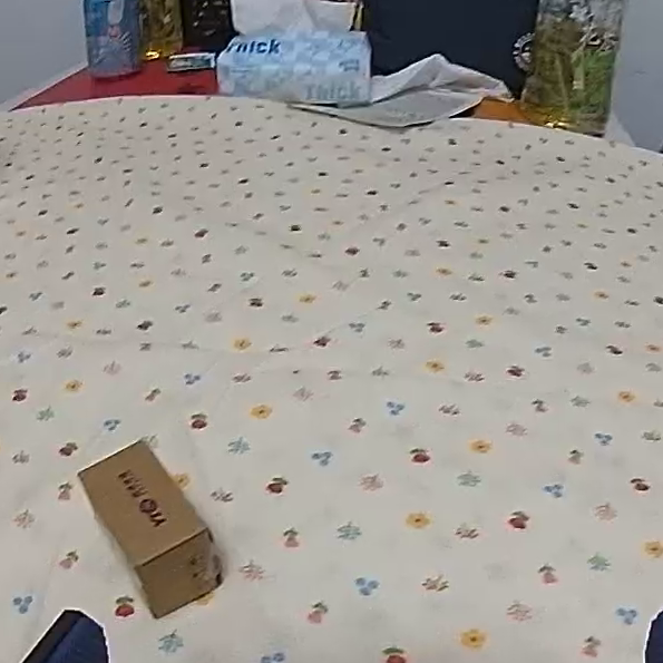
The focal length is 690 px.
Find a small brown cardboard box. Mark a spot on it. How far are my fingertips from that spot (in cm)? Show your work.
Where the fingertips would meet: pixel (377, 604), depth ≈ 12.9 cm
Small brown cardboard box: pixel (159, 534), depth ≈ 19.3 cm
Forward = object depth - fingertip depth = 19.3 - 12.9 = 6.4 cm
Right of the fingertips ≈ -6.3 cm
Down from the fingertips ≈ -0.2 cm
Distance = √(forward² + right² + down²) = √(6.4² + (-6.3)² + (-0.2)²) = 9.0 cm
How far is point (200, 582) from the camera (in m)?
0.207
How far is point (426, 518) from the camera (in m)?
0.244
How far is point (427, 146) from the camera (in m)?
0.515
